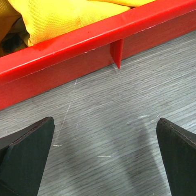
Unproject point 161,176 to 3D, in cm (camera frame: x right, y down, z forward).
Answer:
(5.9, 7.2, 15.7)

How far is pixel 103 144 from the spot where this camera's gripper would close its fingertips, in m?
0.03

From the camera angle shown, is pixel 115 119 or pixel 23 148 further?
pixel 115 119

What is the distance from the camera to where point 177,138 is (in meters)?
0.10

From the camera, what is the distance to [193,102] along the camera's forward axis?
0.595 feet

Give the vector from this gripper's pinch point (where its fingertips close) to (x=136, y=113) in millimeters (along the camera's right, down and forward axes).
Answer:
(35, -4, 32)

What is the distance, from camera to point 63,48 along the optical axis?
0.400ft

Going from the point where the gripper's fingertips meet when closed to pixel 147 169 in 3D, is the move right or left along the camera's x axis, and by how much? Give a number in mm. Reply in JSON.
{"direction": "right", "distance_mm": 41}

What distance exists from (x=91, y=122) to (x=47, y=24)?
100mm

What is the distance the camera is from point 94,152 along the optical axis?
0.17 meters

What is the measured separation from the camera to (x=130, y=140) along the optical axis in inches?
6.73

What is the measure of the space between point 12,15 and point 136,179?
6.64 inches

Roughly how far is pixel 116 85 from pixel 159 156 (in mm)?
85

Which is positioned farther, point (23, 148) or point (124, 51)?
point (124, 51)

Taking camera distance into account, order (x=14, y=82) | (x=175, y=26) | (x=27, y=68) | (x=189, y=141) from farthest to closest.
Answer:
(x=175, y=26), (x=14, y=82), (x=27, y=68), (x=189, y=141)

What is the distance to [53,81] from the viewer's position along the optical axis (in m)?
0.18

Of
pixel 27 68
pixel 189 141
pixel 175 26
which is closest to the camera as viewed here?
pixel 189 141

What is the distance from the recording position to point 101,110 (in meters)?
0.18

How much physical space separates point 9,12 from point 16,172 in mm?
106

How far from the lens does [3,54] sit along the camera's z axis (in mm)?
156

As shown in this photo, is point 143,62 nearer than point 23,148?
No

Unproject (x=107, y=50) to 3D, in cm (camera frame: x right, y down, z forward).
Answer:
(1.0, -4.5, 16.8)

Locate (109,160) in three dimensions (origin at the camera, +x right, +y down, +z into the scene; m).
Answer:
(0.011, 0.059, 0.166)

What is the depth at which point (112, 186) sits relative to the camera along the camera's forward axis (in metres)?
0.16

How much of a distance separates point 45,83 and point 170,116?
0.427ft

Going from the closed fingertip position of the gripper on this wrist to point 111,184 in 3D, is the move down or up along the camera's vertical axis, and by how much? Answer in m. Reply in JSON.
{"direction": "down", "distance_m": 0.058}

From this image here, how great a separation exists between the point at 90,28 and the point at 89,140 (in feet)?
0.34
